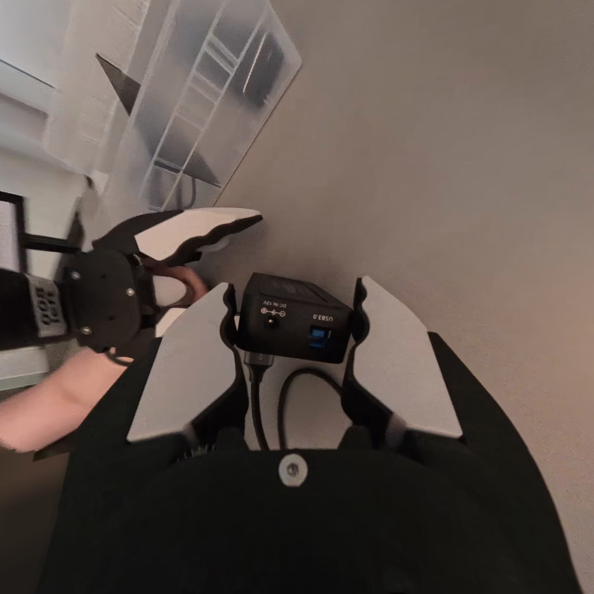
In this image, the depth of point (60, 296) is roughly 177 mm.
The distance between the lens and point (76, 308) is 179 mm.
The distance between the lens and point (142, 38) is 281 mm.
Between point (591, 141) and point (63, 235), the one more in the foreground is point (591, 141).
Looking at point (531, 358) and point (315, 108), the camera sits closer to point (531, 358).
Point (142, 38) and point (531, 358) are 464 mm apart.
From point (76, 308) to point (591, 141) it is 316 mm.
